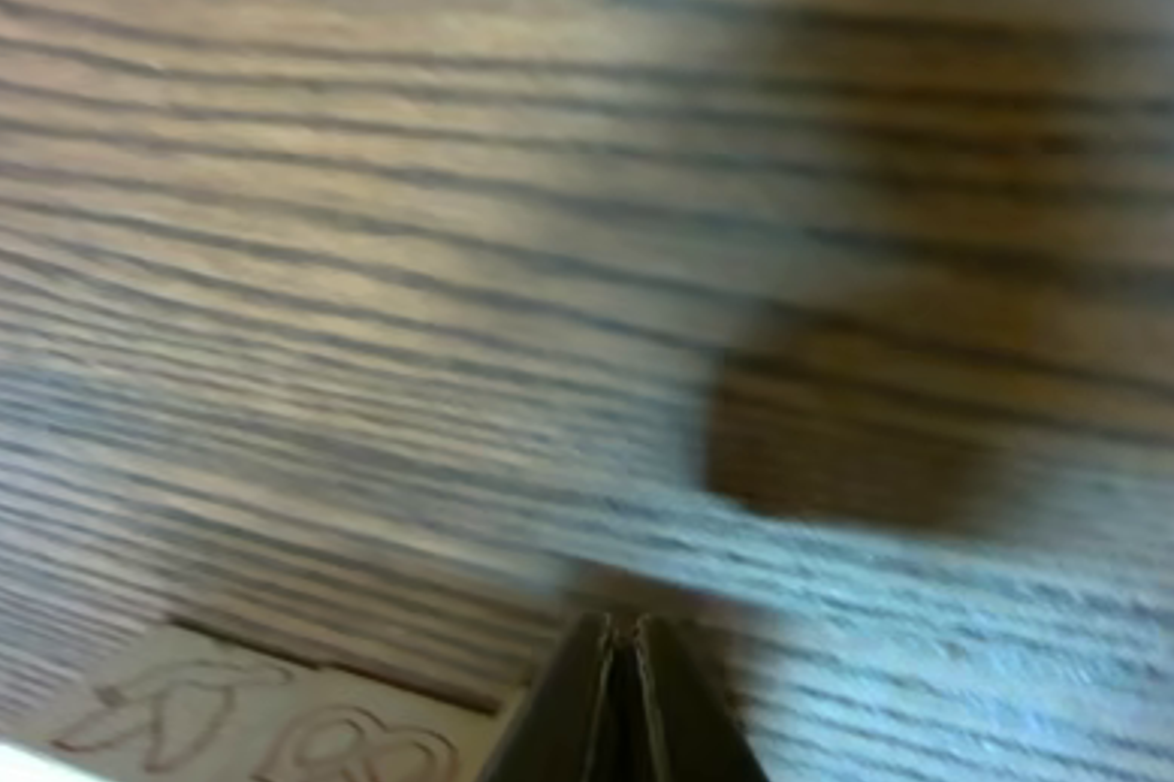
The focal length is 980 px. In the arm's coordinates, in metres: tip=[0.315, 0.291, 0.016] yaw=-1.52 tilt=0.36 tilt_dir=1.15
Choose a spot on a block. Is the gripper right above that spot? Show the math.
Block: pixel (236, 750)
Going straight down, the gripper lands at: (680, 555)
Offset right in the picture ~ -0.052 m
Offset up in the picture ~ -0.027 m
Picture right, in the arm's axes = (cos(yaw), sin(yaw)) = (cos(-1.52), sin(-1.52)) = (0.051, -0.999)
Picture up, in the arm's axes = (-sin(yaw), cos(yaw)) = (0.999, 0.051)
Move = offset right * picture right + offset up * picture up = -0.052 * (0.051, -0.999) + (-0.027) * (0.999, 0.051) = (-0.030, 0.051) m
Target = tip + move = (0.315, 0.291) + (-0.030, 0.051) = (0.285, 0.342) m
Distance to move = sqrt((-0.030)**2 + 0.051**2) = 0.059 m
Lined up (within 0.02 m)? 0.059 >= 0.02, so no
